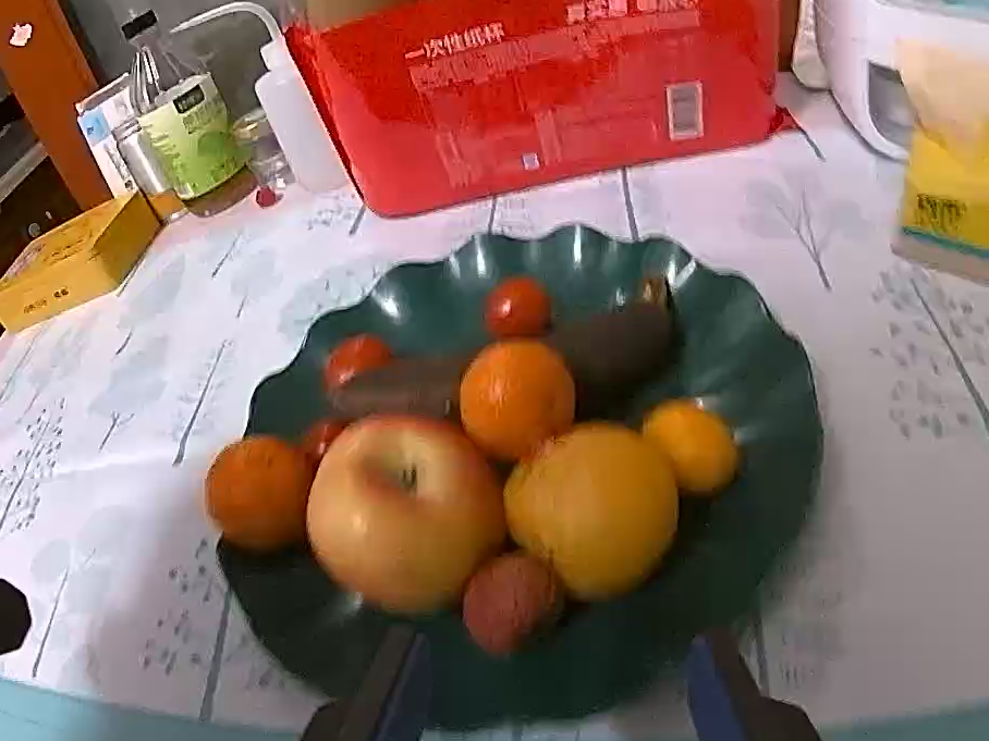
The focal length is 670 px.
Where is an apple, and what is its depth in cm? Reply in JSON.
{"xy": [406, 514], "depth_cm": 19.1}
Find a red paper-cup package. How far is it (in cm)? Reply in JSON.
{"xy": [491, 19], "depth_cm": 29.1}
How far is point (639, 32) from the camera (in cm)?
30.8
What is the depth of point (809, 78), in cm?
42.7
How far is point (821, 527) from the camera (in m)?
0.225
